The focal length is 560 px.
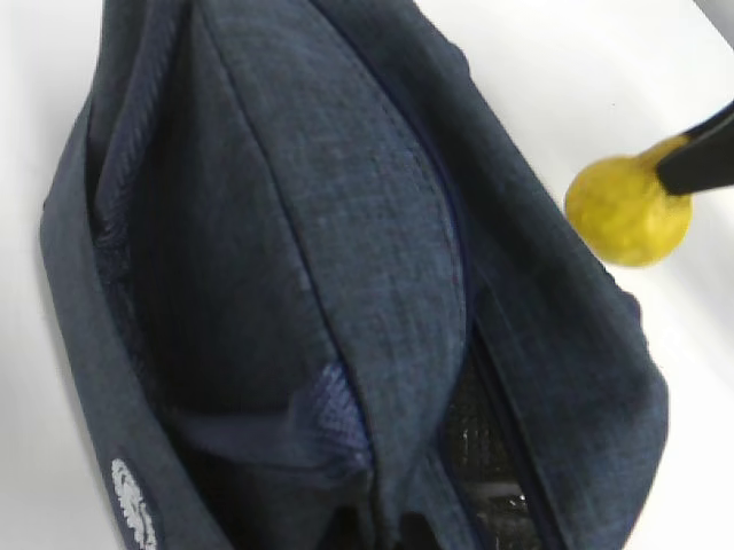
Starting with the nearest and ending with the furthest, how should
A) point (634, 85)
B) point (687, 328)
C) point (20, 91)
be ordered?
point (20, 91), point (687, 328), point (634, 85)

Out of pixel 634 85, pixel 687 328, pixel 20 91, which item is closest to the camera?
pixel 20 91

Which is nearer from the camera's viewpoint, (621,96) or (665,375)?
(665,375)

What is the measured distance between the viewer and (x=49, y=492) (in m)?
0.253

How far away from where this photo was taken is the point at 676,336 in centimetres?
43.6

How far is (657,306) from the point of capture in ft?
1.452

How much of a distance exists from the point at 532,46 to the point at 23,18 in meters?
0.421

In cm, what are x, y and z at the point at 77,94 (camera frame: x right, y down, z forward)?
(-17.6, -9.9, 34.6)

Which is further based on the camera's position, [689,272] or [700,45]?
[700,45]

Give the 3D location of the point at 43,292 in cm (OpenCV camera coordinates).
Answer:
(-16.5, 1.8, 28.9)

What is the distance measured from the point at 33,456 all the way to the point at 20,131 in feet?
0.593

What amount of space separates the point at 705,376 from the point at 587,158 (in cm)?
19.8

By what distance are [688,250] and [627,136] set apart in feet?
0.394

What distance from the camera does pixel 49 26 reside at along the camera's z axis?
361 mm

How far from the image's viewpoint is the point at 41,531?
9.68 inches

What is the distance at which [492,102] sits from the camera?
484 mm

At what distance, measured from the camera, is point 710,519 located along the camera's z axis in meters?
0.370

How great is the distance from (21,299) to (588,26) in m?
0.575

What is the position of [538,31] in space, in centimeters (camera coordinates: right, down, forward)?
(16.8, -22.1, 55.8)

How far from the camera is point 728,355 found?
1.468ft

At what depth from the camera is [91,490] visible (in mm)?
259

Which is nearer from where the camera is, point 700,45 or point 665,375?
point 665,375
